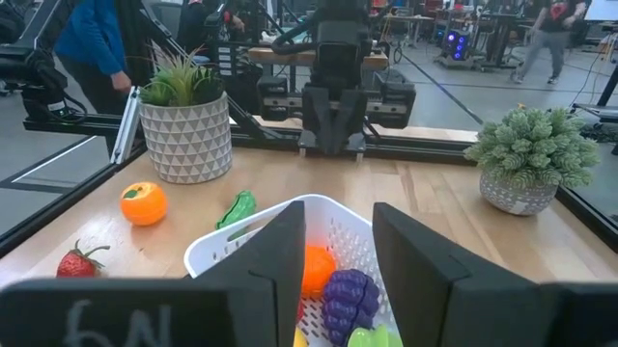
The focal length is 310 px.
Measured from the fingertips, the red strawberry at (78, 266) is 31.9 centimeters away.
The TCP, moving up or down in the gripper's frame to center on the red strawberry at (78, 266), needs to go 14.1 centimeters down.
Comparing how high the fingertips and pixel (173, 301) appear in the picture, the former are higher.
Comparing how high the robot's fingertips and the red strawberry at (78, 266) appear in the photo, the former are higher.
